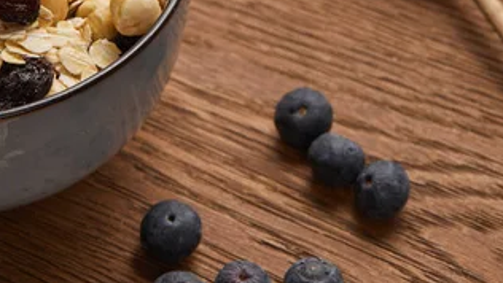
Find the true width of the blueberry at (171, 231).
14 mm
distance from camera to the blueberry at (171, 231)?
514 mm
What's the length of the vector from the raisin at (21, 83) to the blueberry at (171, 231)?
52 mm
